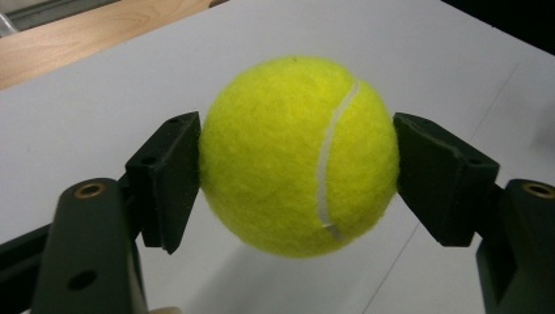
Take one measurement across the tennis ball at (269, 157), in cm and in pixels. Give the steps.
Real size ≈ 6.8 cm
Edges: (200, 157), (398, 157)
Size in pixels = 398 - 200 = 198 px
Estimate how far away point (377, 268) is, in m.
0.18
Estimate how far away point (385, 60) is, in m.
0.31
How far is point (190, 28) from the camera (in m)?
0.30
